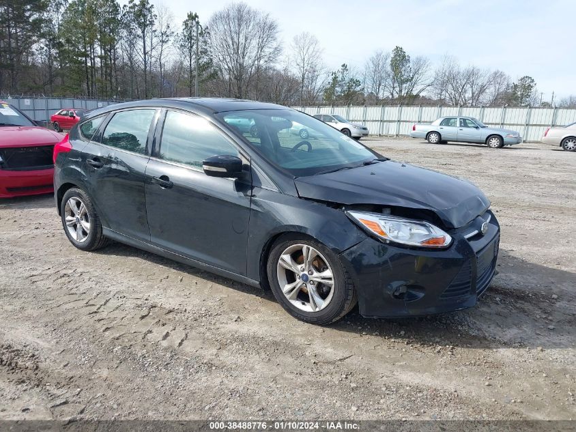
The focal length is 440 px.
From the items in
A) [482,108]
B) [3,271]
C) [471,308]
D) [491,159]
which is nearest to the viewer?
[471,308]

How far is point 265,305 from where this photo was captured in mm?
3730

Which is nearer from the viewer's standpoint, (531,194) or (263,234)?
(263,234)

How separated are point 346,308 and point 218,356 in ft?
3.10

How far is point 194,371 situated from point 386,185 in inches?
74.3

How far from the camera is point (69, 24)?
53164mm

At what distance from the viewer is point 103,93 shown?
194 feet

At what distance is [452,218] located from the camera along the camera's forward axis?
10.3 feet

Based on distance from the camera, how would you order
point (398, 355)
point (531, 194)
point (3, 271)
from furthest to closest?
point (531, 194) > point (3, 271) > point (398, 355)

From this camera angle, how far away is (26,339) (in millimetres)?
3143

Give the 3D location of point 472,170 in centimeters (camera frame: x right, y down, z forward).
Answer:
(520, -127, 1252)

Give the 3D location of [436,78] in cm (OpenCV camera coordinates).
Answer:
(2310, -2136, 6914)

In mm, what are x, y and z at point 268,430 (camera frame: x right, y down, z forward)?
(-101, 1106, 2293)

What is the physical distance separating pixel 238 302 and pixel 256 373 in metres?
1.05

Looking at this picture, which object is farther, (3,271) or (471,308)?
(3,271)

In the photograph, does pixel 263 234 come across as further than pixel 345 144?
No

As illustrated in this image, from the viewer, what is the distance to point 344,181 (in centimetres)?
336

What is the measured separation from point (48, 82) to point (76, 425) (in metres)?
62.1

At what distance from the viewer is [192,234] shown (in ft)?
12.6

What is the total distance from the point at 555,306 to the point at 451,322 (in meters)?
1.06

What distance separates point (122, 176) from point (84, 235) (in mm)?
1116

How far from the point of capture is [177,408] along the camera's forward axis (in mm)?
2449

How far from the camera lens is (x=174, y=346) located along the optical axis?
121 inches
